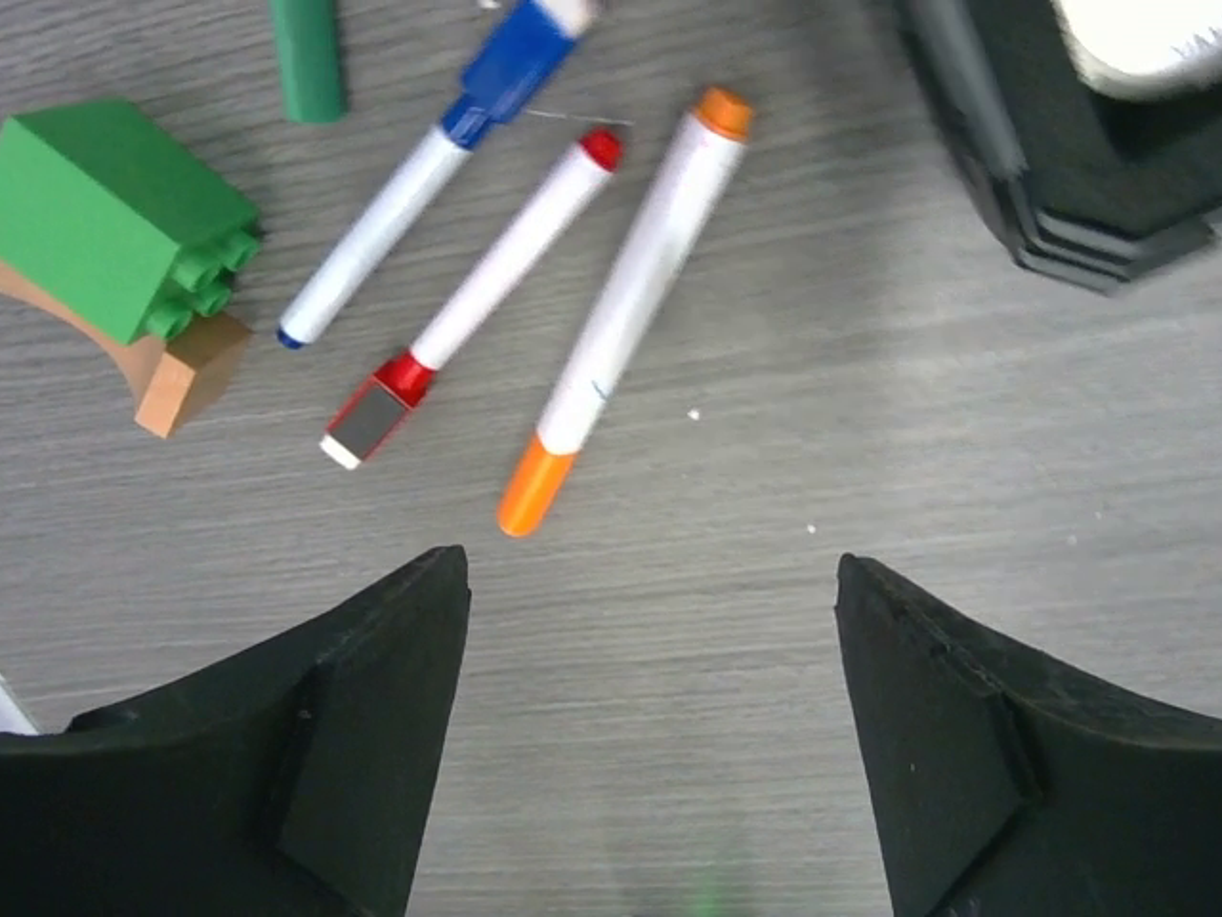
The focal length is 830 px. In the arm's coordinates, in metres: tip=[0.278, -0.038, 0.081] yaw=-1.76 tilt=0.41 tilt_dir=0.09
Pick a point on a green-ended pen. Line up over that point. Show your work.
Green-ended pen: pixel (312, 109)
Spot straight below the gripper: (686, 409)
Gap right in the image ≈ -0.080 m
Gap up in the image ≈ 0.071 m
Image right, in the arm's axes = (cos(yaw), sin(yaw)) = (cos(-1.76), sin(-1.76)) = (-0.188, -0.982)
Image up, in the arm's axes = (-sin(yaw), cos(yaw)) = (0.982, -0.188)
Move = gap right × image right + gap up × image up = -0.080 × (-0.188, -0.982) + 0.071 × (0.982, -0.188) = (0.085, 0.065) m
Target = tip + move = (0.278, -0.038) + (0.085, 0.065) = (0.363, 0.027) m
Length of the move = √(0.085² + 0.065²) = 0.107 m
Lined up to begin with (within 0.02 m)? 0.107 ≥ 0.02, so no
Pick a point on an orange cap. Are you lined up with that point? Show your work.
Orange cap: pixel (543, 469)
Spot straight below the gripper: (686, 409)
Gap right in the image ≈ -0.036 m
Gap up in the image ≈ -0.014 m
Image right, in the arm's axes = (cos(yaw), sin(yaw)) = (cos(-1.76), sin(-1.76)) = (-0.188, -0.982)
Image up, in the arm's axes = (-sin(yaw), cos(yaw)) = (0.982, -0.188)
Move = gap right × image right + gap up × image up = -0.036 × (-0.188, -0.982) + (-0.014) × (0.982, -0.188) = (-0.007, 0.038) m
Target = tip + move = (0.278, -0.038) + (-0.007, 0.038) = (0.271, 0.000) m
Length of the move = √((-0.007)² + 0.038²) = 0.039 m
Lined up (within 0.02 m)? 0.039 ≥ 0.02, so no
